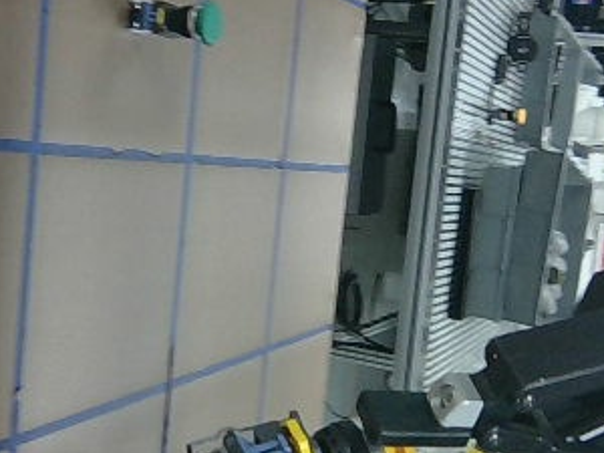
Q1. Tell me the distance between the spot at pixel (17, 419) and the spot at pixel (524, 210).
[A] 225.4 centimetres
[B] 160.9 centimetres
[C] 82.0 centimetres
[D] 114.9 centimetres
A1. B

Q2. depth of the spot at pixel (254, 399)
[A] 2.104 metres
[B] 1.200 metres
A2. B

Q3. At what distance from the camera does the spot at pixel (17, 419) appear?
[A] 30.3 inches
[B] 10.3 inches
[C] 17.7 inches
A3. A

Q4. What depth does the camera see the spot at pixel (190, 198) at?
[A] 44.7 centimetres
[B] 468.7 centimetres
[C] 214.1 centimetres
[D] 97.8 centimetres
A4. D

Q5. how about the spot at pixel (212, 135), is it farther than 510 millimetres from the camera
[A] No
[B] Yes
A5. B

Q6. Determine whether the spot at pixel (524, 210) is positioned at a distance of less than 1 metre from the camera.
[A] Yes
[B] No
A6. B

